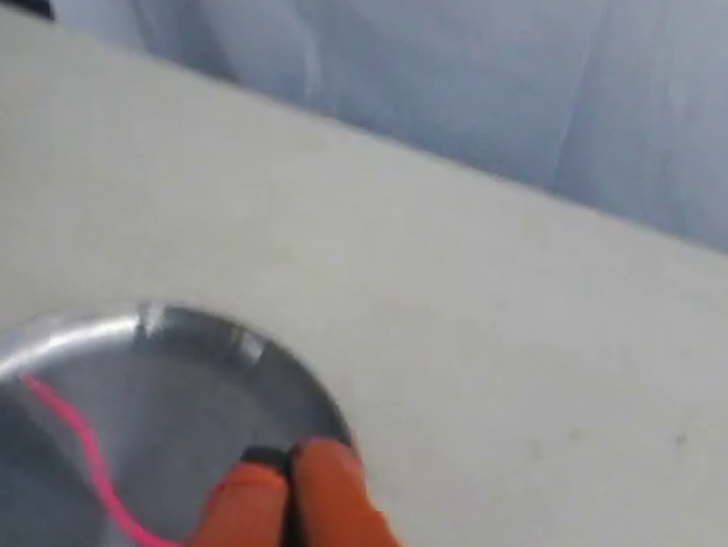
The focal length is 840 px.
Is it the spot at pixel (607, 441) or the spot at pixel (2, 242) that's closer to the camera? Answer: the spot at pixel (607, 441)
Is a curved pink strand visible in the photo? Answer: Yes, a curved pink strand is visible.
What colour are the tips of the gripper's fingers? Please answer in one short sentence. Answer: The tips of the gripper's fingers are mainly orange.
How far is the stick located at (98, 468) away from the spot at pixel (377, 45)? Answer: ~577 millimetres
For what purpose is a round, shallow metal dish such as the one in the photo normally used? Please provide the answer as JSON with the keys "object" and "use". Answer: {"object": "round metal dish", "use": "holding or serving food or small items"}
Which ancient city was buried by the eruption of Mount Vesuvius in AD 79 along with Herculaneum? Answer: Pompeii
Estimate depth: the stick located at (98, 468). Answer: ~454 millimetres
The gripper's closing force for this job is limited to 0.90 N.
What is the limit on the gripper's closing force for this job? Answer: 0.90 N
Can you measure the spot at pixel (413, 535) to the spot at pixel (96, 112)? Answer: ~486 millimetres
